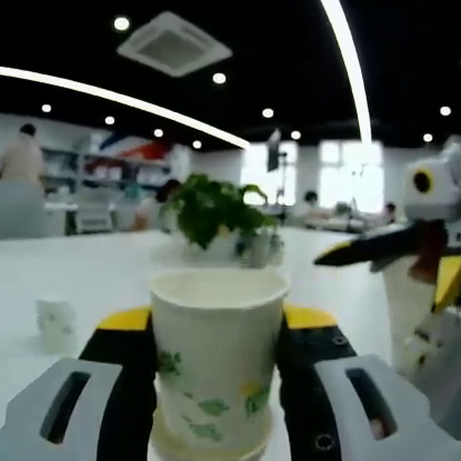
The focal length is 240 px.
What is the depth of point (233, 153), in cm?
632.5
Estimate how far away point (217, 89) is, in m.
3.785
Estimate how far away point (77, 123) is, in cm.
459.0
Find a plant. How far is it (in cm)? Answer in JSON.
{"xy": [209, 206], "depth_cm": 69.8}
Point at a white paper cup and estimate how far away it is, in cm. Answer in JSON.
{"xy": [216, 317], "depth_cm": 7.8}
